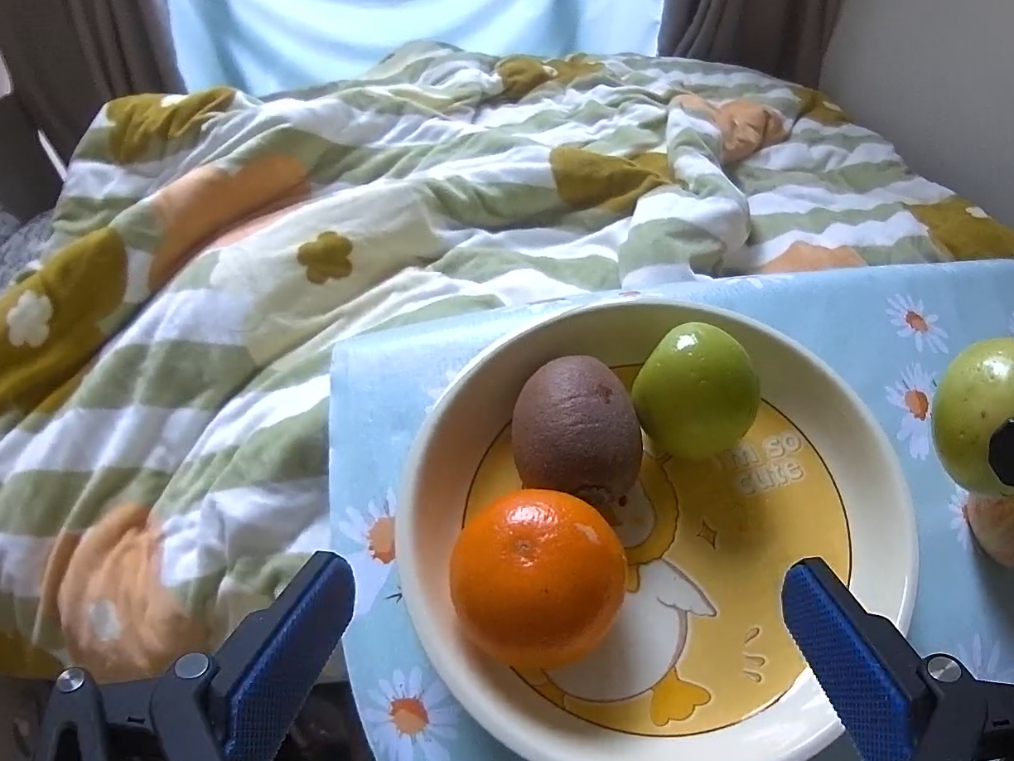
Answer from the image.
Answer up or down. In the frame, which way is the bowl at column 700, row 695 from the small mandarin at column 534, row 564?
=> down
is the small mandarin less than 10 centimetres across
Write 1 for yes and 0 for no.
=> 1
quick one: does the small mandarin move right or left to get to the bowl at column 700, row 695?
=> right
